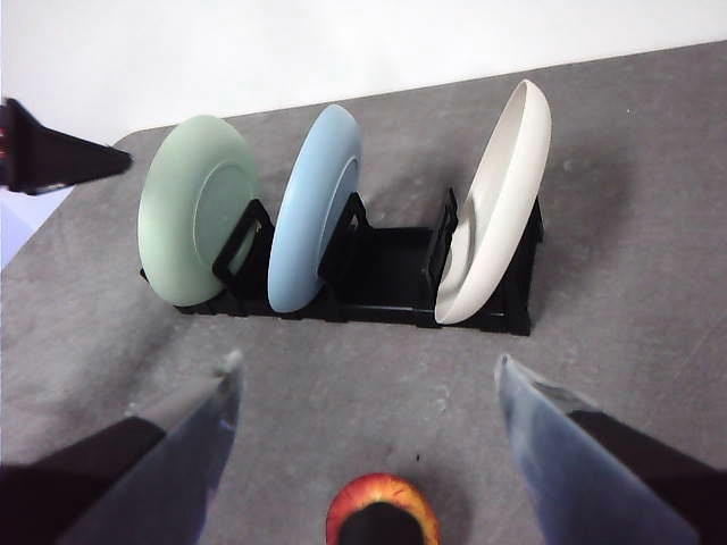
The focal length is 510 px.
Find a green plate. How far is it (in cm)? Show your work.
Position in the image: (200, 184)
Opposite edges: (160, 295), (226, 122)
Span in pixels = sqrt((226 - 160)^2 + (295 - 122)^2) = 185 px
True span ≈ 18.5 cm
Distance from the camera = focal length * true span / span in pixels = 510 * 18.5 / 185 = 51.0 cm
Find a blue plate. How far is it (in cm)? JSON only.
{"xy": [324, 176], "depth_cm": 39.9}
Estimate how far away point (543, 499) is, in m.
0.107
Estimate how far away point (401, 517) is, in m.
0.320
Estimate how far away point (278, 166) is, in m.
0.755
